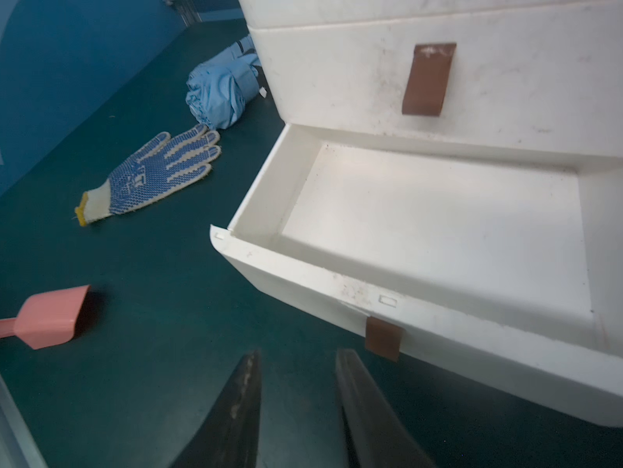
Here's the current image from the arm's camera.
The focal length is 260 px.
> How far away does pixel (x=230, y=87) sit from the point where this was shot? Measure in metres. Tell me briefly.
Looks like 0.366m.
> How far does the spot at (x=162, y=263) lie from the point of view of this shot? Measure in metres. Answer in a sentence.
That's 0.295m.
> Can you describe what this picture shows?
A dark gripper hovers over a dark green surface holding an open, empty white container with brown tabs, a dotted glove, a crumpled light blue item and a pink scoop-like tool.
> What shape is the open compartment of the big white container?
It is a shallow rectangle.
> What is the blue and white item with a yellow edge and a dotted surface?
A work glove
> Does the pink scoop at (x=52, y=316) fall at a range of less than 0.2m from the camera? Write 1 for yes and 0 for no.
0
